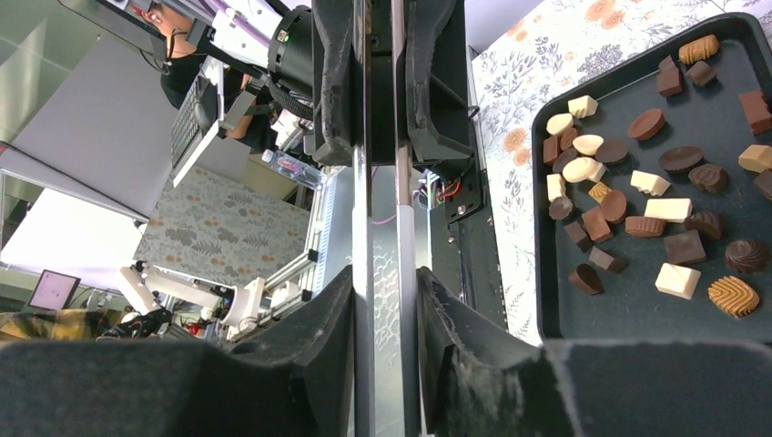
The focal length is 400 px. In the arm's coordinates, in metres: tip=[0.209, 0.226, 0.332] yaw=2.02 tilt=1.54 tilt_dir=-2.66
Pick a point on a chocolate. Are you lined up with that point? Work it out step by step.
Chocolate: pixel (746, 255)
Spot straight below the gripper: (689, 402)
Error right in the picture ~ 0.086 m
Error up in the picture ~ 0.094 m
Picture right, in the arm's axes = (cos(yaw), sin(yaw)) = (cos(2.02), sin(2.02)) = (-0.434, 0.901)
Picture up, in the arm's axes = (-sin(yaw), cos(yaw)) = (-0.901, -0.434)
Move = error right * picture right + error up * picture up = 0.086 * (-0.434, 0.901) + 0.094 * (-0.901, -0.434) = (-0.122, 0.037) m
Target = tip + move = (0.209, 0.226) + (-0.122, 0.037) = (0.087, 0.263) m
Distance to move = sqrt((-0.122)**2 + 0.037**2) = 0.127 m
Lined up (within 0.02 m)? 0.127 >= 0.02, so no
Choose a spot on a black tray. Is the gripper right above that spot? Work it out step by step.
Black tray: pixel (631, 313)
Spot straight below the gripper: (689, 402)
Error right in the picture ~ -0.016 m
Error up in the picture ~ 0.083 m
Picture right, in the arm's axes = (cos(yaw), sin(yaw)) = (cos(2.02), sin(2.02)) = (-0.434, 0.901)
Picture up, in the arm's axes = (-sin(yaw), cos(yaw)) = (-0.901, -0.434)
Move = error right * picture right + error up * picture up = -0.016 * (-0.434, 0.901) + 0.083 * (-0.901, -0.434) = (-0.068, -0.050) m
Target = tip + move = (0.209, 0.226) + (-0.068, -0.050) = (0.141, 0.176) m
Distance to move = sqrt((-0.068)**2 + (-0.050)**2) = 0.084 m
Lined up (within 0.02 m)? 0.084 >= 0.02, so no
